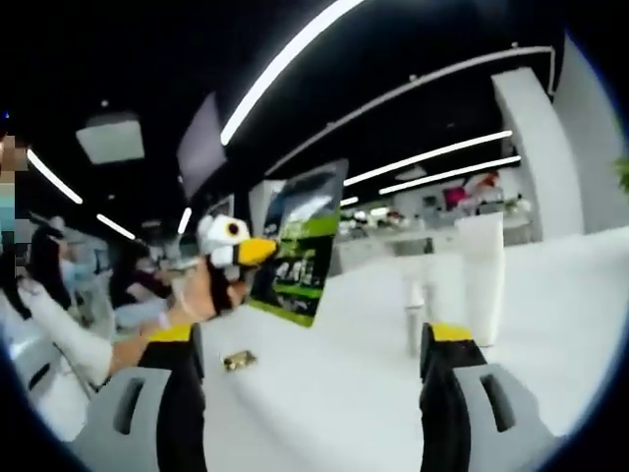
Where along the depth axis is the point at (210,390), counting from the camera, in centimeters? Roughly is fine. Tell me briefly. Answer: The point at (210,390) is at a depth of 21 cm.
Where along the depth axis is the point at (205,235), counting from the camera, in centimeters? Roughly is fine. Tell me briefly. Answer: The point at (205,235) is at a depth of 29 cm.
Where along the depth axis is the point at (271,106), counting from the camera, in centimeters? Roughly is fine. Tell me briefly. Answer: The point at (271,106) is at a depth of 265 cm.
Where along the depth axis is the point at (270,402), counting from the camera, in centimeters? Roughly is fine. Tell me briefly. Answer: The point at (270,402) is at a depth of 20 cm.
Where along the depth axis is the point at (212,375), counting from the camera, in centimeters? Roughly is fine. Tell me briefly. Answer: The point at (212,375) is at a depth of 26 cm.
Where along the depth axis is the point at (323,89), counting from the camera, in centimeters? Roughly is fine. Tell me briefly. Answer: The point at (323,89) is at a depth of 238 cm.
